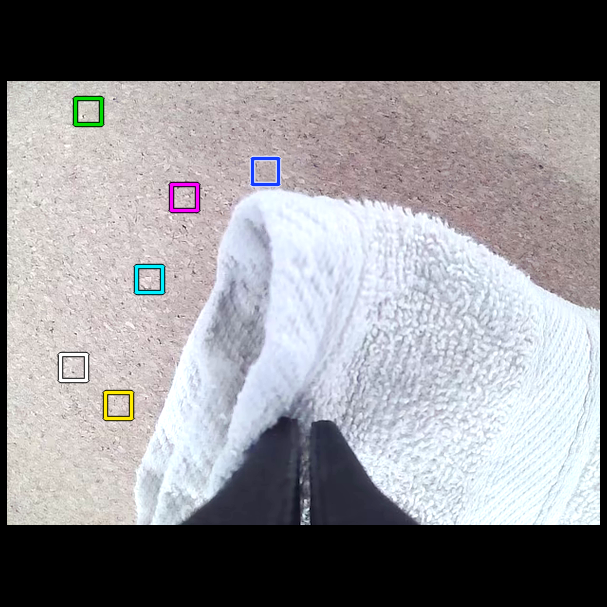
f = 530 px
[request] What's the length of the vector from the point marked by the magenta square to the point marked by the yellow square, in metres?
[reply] 0.063 metres or so.
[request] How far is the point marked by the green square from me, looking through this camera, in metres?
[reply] Approximately 0.140 metres.
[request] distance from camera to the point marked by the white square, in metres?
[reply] The depth is 0.141 metres.
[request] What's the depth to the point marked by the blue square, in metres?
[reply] About 0.143 metres.
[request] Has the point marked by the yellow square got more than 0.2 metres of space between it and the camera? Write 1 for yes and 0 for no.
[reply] 0
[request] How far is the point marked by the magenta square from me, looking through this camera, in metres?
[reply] The depth is 0.142 metres.
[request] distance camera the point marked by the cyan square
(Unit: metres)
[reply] Looks like 0.142 metres.
